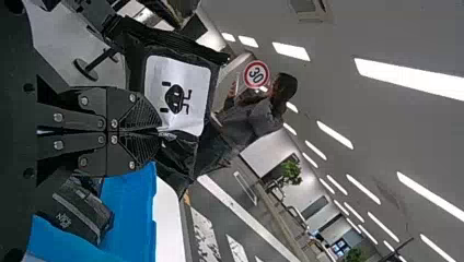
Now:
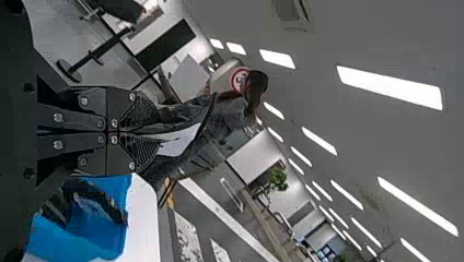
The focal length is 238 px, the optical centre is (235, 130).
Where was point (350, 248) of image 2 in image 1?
[366, 242]
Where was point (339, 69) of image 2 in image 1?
[357, 61]
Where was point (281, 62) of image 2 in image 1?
[295, 55]
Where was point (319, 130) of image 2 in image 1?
[334, 124]
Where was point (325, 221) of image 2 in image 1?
[340, 214]
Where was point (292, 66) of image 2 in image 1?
[307, 58]
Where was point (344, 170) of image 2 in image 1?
[360, 165]
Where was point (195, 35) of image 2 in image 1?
[207, 29]
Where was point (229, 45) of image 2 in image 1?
[241, 38]
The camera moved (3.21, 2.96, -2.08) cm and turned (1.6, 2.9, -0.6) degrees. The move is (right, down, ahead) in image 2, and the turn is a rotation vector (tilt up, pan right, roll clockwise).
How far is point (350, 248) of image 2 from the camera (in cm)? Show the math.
Same point in image 1: (366, 242)
Lens distortion: small
Corrected for the turn = (366, 242) rotated by (-1.6, -2.9, 0.6) degrees = (351, 248)
Disparity in x = 351 - 350 = 1 px, too small to triangulate
Depth by eye ~ 807.4 cm
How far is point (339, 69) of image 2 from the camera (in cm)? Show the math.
Same point in image 1: (357, 61)
Lens distortion: small
Corrected for the turn = (357, 61) rotated by (-1.6, -2.9, 0.6) degrees = (342, 71)
Disparity in x = 342 - 339 = 3 px, too small to triangulate
Depth by eye ~ 308.5 cm
